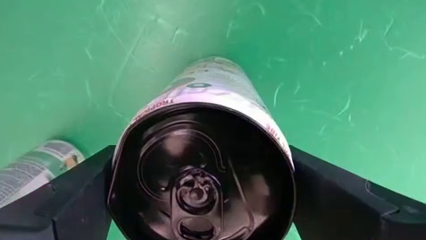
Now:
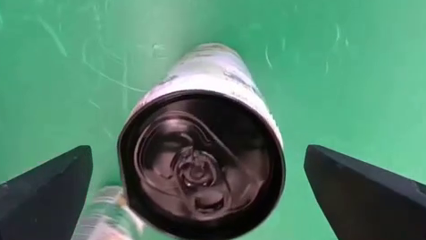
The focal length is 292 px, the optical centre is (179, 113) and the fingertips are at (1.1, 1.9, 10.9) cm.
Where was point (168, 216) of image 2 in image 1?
[143, 227]
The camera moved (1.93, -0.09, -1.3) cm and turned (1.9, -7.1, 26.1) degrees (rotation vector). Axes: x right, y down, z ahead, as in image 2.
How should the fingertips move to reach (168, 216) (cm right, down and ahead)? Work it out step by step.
In image 1: (143, 227)
Lens distortion: small
Without the rotation = (143, 227) rotated by (-1.9, 7.1, -26.1) degrees = (235, 235)
Shift in x = 235 - 168 = 67 px
Pixels from centre = 235 - 179 = 56 px
Depth = (focal length · move right - pixels from centre · move ahead) / shift = (292 · 1.93 - 56 · (-1.3)) / 67 = (563.56 - (-72.8)) / 67 = 636.36 / 67 = 9.5 cm
Right of the camera = (x - centre x) · depth / focal length = (168 - 179) · 9.5 / 292 = -0.4 cm
Down from the camera = (y - centre y) · depth / focal length = (216 - 113) · 9.5 / 292 = 3.4 cm
Offset = (right, down, depth) - fingertips = (-0.4, 3.4, 9.5) - (1.1, 1.9, 10.9) = (-1.5, 1.5, -1.4) cm
Is that point where the fingertips would close? yes
